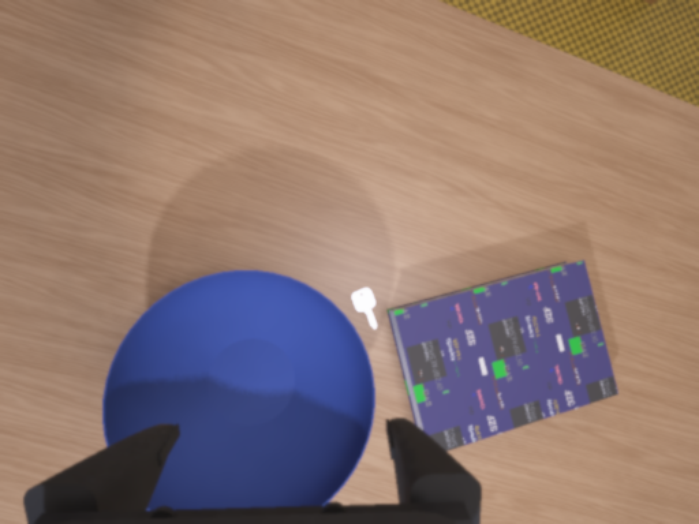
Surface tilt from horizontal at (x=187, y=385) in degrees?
29 degrees.

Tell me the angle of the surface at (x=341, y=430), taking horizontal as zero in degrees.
53 degrees.

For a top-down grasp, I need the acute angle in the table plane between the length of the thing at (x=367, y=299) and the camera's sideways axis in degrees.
68 degrees.

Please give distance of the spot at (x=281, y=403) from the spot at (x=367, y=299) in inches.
6 inches.

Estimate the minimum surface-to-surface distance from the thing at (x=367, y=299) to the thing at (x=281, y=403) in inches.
2 inches.

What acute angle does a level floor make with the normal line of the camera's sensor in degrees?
81 degrees.

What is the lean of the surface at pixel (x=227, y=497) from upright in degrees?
37 degrees.

